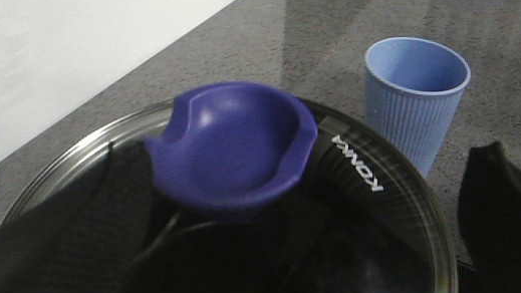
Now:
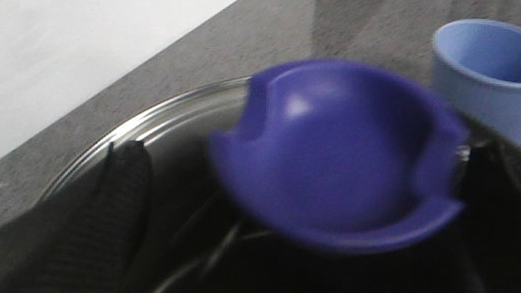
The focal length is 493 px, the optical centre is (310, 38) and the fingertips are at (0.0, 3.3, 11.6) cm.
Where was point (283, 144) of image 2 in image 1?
[194, 146]
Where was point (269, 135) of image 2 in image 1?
[185, 140]
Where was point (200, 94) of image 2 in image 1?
[151, 111]
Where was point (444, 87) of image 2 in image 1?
[373, 96]
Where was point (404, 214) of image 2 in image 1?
[263, 183]
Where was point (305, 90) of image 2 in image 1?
[214, 106]
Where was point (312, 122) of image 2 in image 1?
[217, 129]
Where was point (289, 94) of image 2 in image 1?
[202, 110]
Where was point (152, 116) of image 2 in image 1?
[108, 131]
